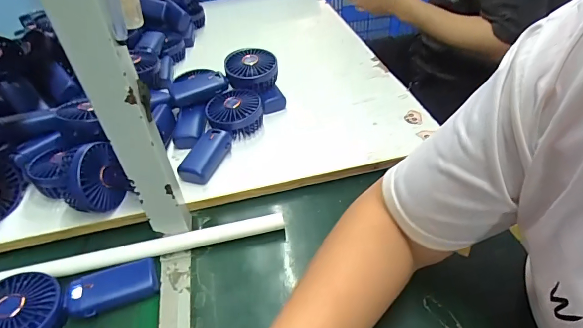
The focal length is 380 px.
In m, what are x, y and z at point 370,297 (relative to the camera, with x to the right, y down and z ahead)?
(0.069, 0.117, 0.330)

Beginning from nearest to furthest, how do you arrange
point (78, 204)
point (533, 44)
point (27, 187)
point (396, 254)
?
point (533, 44) < point (396, 254) < point (78, 204) < point (27, 187)

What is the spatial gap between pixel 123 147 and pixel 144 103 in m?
0.05

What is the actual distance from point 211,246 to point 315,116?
291 millimetres

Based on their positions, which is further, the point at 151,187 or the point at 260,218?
the point at 260,218

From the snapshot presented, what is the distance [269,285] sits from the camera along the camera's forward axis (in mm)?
426

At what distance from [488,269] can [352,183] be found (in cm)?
19.9

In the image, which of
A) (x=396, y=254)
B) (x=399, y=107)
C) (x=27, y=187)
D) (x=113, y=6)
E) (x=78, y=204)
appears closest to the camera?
(x=113, y=6)

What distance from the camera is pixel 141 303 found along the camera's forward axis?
427 mm

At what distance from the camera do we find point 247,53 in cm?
62.8

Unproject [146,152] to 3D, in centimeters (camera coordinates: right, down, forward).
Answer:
(-14.4, -1.1, 37.3)

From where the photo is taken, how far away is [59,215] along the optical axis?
48.5cm

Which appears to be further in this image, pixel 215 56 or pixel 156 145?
pixel 215 56

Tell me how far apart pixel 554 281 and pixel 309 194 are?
31.3 cm

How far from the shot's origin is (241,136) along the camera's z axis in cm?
58.9

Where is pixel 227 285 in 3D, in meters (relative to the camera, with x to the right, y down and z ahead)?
(-0.071, 0.135, 0.420)

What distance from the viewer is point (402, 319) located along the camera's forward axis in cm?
38.4

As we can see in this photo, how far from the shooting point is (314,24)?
0.94 meters

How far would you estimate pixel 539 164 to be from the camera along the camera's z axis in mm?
243

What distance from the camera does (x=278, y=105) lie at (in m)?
0.63

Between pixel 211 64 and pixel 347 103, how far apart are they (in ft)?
2.35

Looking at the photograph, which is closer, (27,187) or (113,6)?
(113,6)

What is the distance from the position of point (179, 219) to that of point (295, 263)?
0.483ft
